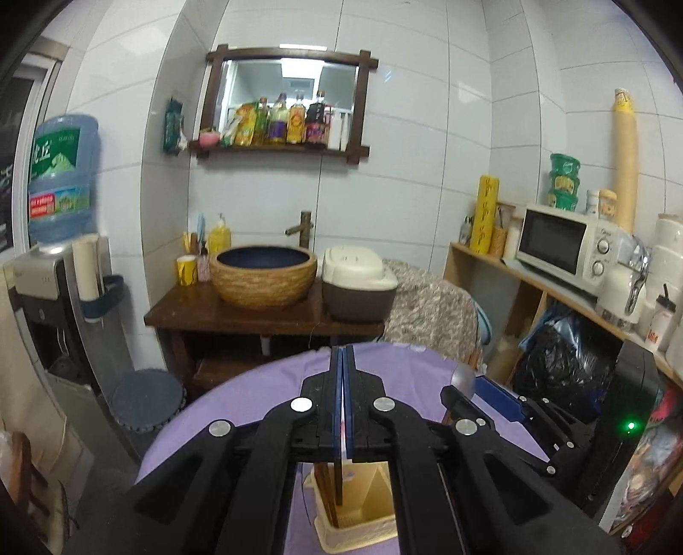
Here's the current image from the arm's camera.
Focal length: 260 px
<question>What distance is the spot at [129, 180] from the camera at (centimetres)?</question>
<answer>The camera is 56.1 cm from the spot at [129, 180].</answer>
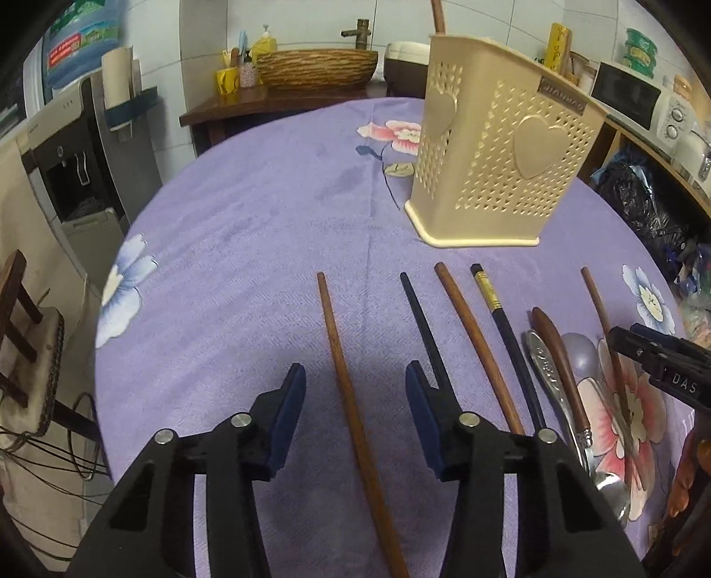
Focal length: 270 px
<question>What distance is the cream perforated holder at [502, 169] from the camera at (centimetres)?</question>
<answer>The camera is 15.0 cm from the cream perforated holder at [502, 169].</answer>
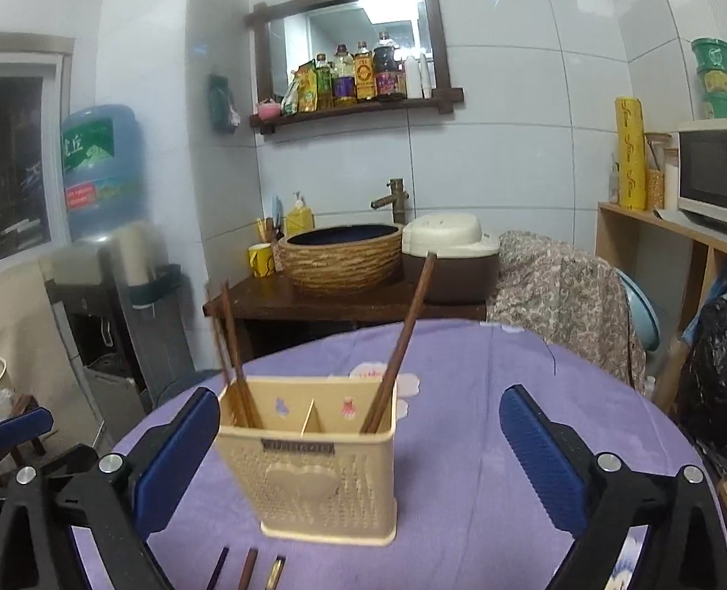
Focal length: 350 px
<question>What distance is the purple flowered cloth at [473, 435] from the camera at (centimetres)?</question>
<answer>The camera is 39.4 cm from the purple flowered cloth at [473, 435].</answer>
